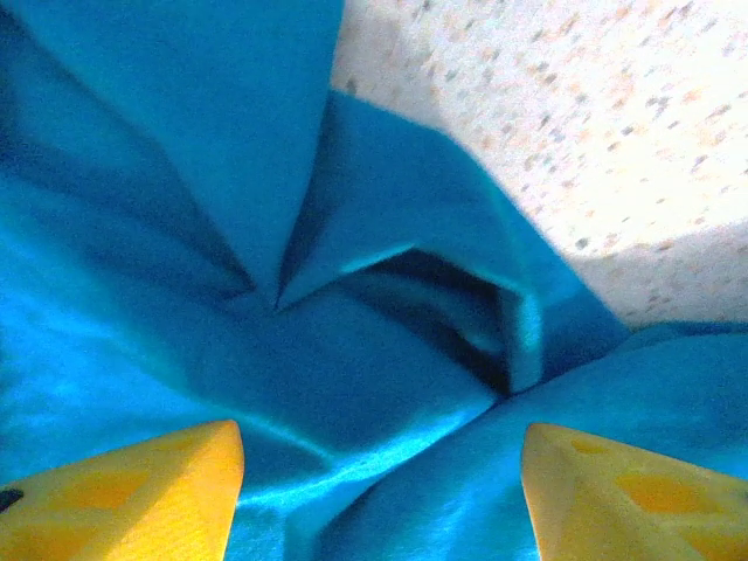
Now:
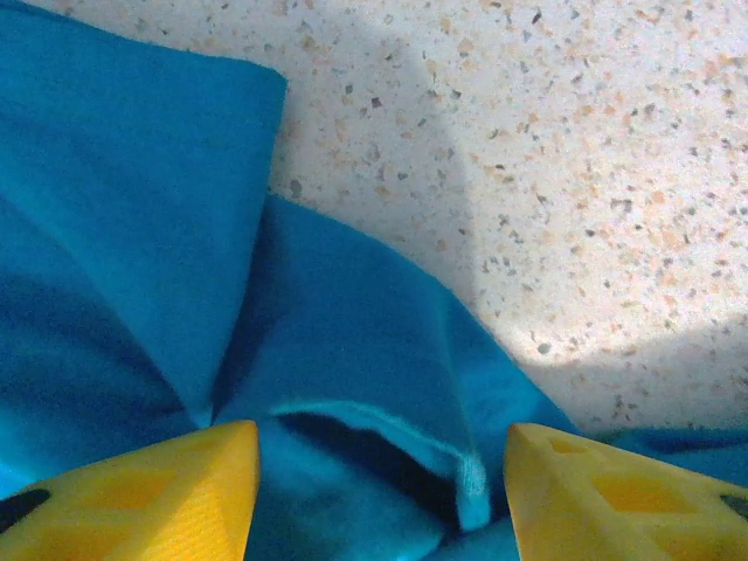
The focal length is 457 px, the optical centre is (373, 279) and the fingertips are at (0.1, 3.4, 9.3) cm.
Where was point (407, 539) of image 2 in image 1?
[462, 402]
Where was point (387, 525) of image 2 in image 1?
[443, 389]
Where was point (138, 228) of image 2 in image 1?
[213, 109]
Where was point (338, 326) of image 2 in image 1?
[399, 200]
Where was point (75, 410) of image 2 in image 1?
[154, 284]
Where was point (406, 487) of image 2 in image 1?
[459, 357]
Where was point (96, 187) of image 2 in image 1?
[175, 73]
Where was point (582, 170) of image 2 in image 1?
[620, 70]
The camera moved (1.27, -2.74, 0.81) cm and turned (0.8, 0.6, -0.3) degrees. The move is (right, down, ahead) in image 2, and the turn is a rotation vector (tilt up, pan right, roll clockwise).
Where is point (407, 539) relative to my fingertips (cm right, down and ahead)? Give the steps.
Same point in image 1: (462, 402)
Lens distortion: small
With the camera's turn undone = (462, 402) rotated by (-0.8, -0.6, 0.3) degrees = (457, 409)
Parallax in y = 409 - 539 = -130 px
Pixels from centre = 409 - 279 = 130 px
Depth = (focal length · move down - pixels from centre · move ahead) / parallax = (457 · (-2.74) - 130 · 0.81) / (-130) = (-1252.18 - 105.3) / (-130) = -1357.48 / (-130) = 10.4 cm
Right of the camera = (x - centre x) · depth / focal length = (407 - 373) · 10.4 / 457 = 0.8 cm
Down from the camera = (y - centre y) · depth / focal length = (539 - 279) · 10.4 / 457 = 5.9 cm
Offset = (right, down, depth) - fingertips = (0.8, 5.9, 10.4) - (0.1, 3.4, 9.3) = (0.7, 2.5, 1.1) cm
Is that point where the fingertips would close? no
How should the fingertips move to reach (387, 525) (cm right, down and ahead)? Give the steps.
Same point in image 1: (443, 389)
Lens distortion: small
With the camera's turn undone = (443, 389) rotated by (-0.8, -0.6, 0.3) degrees = (438, 396)
Parallax in y = 396 - 525 = -129 px
Pixels from centre = 396 - 279 = 117 px
Depth = (focal length · move down - pixels from centre · move ahead) / parallax = (457 · (-2.74) - 117 · 0.81) / (-129) = (-1252.18 - 94.77) / (-129) = -1346.95 / (-129) = 10.4 cm
Right of the camera = (x - centre x) · depth / focal length = (387 - 373) · 10.4 / 457 = 0.3 cm
Down from the camera = (y - centre y) · depth / focal length = (525 - 279) · 10.4 / 457 = 5.6 cm
Offset = (right, down, depth) - fingertips = (0.3, 5.6, 10.4) - (0.1, 3.4, 9.3) = (0.2, 2.2, 1.1) cm
Is that point where the fingertips would close? no
